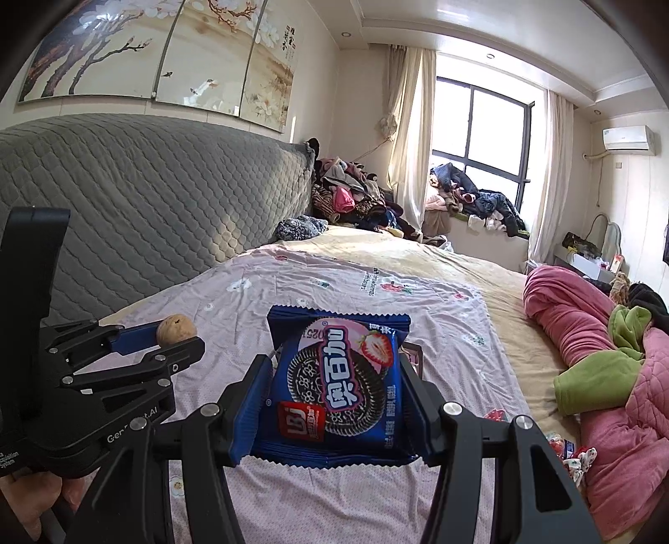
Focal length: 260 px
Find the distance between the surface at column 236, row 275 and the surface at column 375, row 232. About 1.21 meters.
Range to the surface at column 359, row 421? Looks like 0.09 meters.
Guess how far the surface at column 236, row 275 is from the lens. I'd estimate 0.84 meters.
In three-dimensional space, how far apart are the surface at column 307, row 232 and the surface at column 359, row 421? They're about 1.42 meters apart.
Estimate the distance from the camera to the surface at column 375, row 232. The camera is 1.80 meters from the surface at column 375, row 232.
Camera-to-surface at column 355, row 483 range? Depth: 0.29 meters.
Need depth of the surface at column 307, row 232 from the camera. The camera is 1.44 meters from the surface at column 307, row 232.
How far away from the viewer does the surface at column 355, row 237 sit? About 1.60 meters from the camera.
